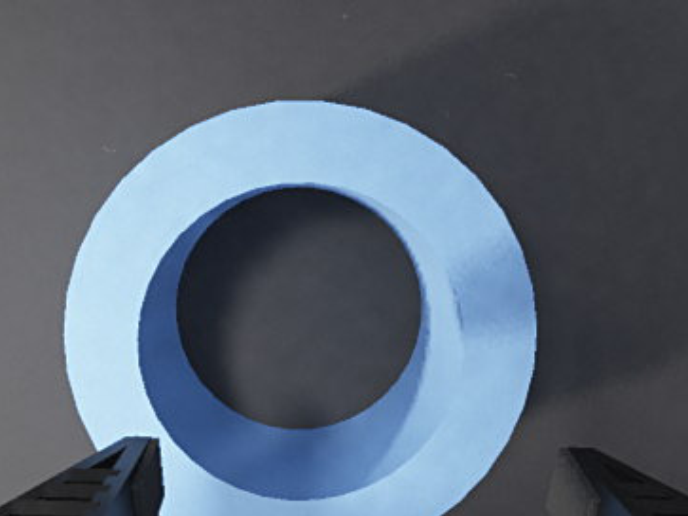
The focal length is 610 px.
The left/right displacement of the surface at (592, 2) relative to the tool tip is 2.7 in right.
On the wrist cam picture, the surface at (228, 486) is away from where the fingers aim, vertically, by 1.0 in down.
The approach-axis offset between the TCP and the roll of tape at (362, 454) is 1.8 in.
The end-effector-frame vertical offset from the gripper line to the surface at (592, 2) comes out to 3.2 in up.
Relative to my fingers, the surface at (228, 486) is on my left.
